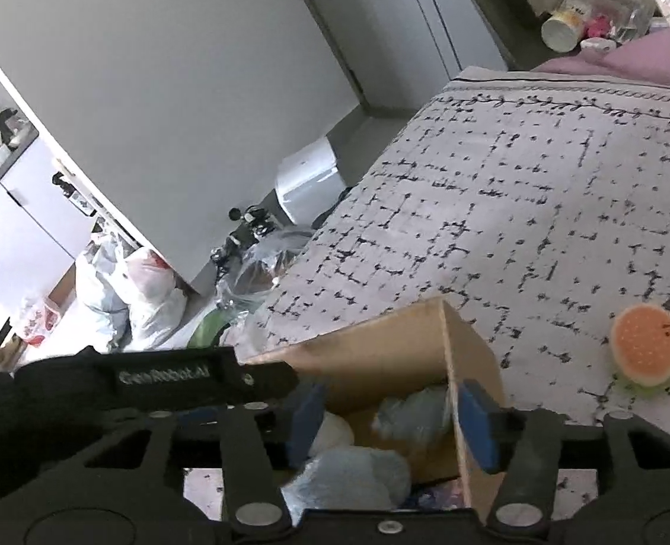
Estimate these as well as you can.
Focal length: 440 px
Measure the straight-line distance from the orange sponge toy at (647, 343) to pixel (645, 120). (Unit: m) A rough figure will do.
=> Approximately 0.26 m.
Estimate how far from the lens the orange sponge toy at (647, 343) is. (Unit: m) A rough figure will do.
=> 0.22 m, roughly.
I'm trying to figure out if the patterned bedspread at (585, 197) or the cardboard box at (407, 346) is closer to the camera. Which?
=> That's the cardboard box.
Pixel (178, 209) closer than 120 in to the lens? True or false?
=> True
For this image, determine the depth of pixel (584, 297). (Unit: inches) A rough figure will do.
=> 12 in or so.
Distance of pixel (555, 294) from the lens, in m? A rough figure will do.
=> 0.31 m from the camera.
